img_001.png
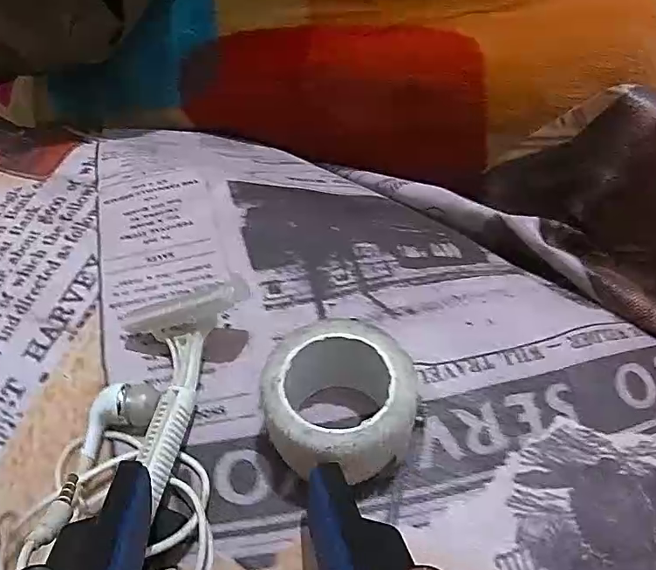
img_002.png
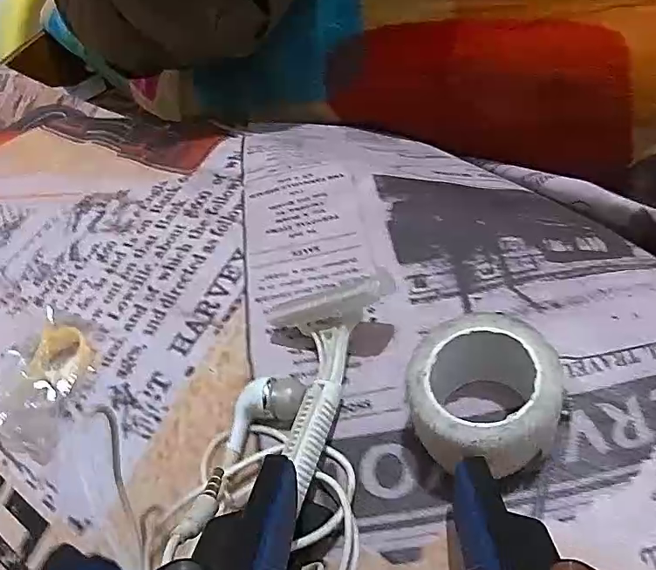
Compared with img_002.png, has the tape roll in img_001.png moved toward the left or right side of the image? left
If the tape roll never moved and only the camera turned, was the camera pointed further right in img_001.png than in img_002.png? yes
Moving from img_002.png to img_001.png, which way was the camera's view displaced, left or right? right
